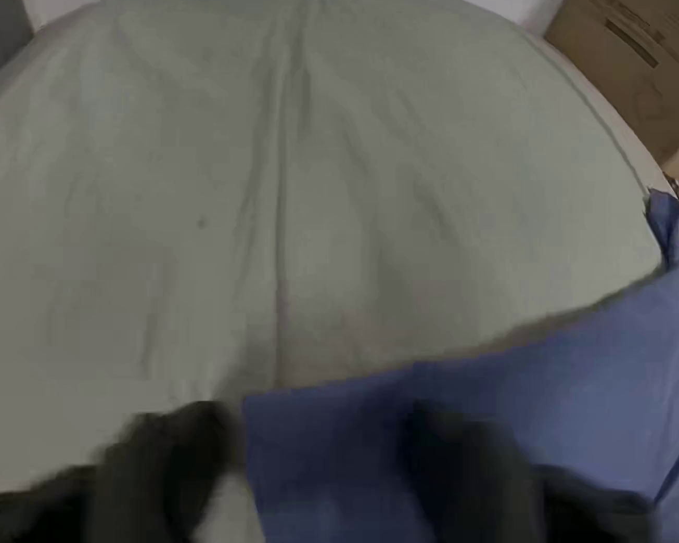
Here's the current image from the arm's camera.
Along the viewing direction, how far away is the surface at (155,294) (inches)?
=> 4
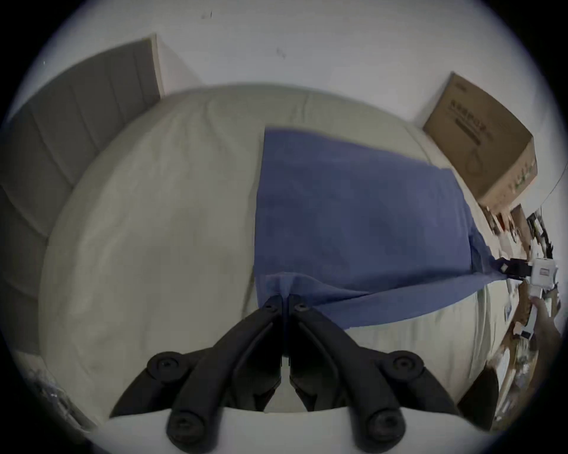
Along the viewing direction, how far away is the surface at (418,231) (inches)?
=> 8
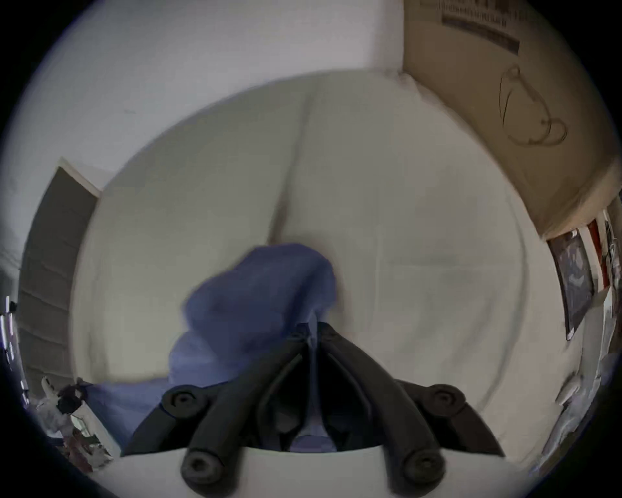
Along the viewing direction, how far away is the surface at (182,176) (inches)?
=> 10
